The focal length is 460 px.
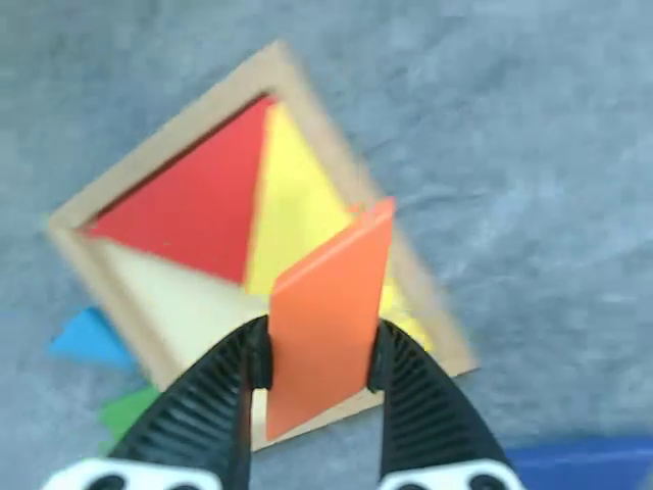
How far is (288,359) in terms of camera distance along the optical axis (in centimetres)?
11.9

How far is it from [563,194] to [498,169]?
0.020 meters

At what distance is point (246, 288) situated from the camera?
167 mm

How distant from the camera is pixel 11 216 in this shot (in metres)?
0.201

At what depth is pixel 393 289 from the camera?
15.2 cm

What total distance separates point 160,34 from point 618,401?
19.7 cm

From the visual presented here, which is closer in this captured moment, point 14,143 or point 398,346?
point 398,346

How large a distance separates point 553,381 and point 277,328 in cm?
9.8

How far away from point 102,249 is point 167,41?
0.280 feet

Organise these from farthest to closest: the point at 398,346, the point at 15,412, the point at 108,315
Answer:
1. the point at 15,412
2. the point at 108,315
3. the point at 398,346

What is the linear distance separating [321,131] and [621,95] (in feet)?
0.282

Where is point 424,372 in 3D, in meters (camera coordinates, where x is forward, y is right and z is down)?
(0.103, 0.019, 0.028)

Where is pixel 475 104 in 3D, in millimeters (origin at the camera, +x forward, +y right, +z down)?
(139, 41, -42)

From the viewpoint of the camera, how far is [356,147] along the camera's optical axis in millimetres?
152

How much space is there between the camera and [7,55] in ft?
0.587

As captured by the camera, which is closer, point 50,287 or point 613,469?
point 613,469

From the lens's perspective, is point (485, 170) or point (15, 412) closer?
point (485, 170)

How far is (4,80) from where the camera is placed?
18.2 cm

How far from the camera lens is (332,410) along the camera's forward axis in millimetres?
172

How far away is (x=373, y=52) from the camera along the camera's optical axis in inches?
5.62

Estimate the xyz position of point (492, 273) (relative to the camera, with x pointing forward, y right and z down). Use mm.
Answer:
(151, 50, 9)

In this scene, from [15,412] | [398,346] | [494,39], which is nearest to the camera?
[398,346]

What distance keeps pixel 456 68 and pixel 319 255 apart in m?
0.073
